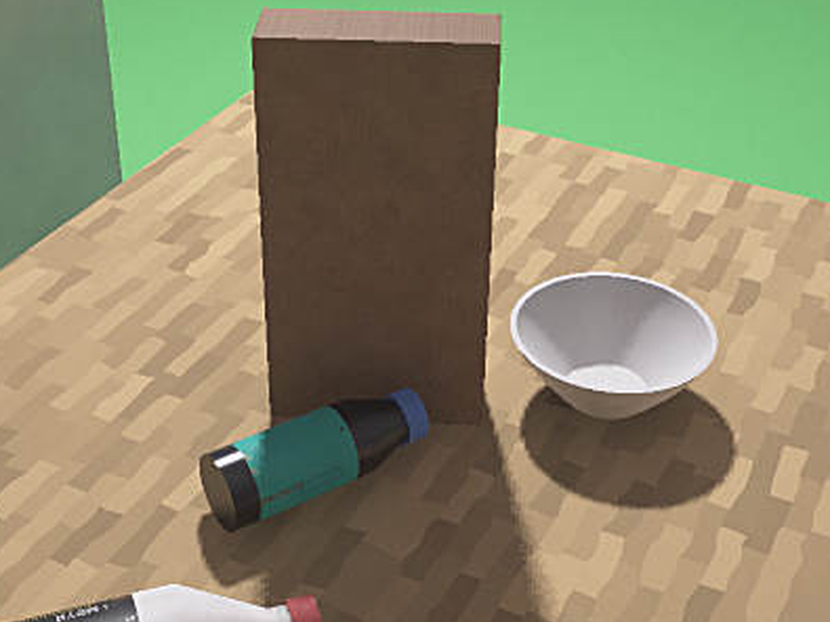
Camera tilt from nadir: 55°
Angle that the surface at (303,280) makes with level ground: 90°
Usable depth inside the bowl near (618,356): 0.045 metres
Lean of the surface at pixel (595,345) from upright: 41°
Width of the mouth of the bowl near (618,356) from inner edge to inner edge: 0.115 metres
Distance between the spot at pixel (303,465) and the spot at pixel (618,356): 0.235 metres
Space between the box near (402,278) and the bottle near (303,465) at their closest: 0.005 metres
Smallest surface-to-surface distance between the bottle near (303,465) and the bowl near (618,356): 0.067 metres
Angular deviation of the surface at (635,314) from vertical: 36°
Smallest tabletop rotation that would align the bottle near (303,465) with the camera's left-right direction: 34°
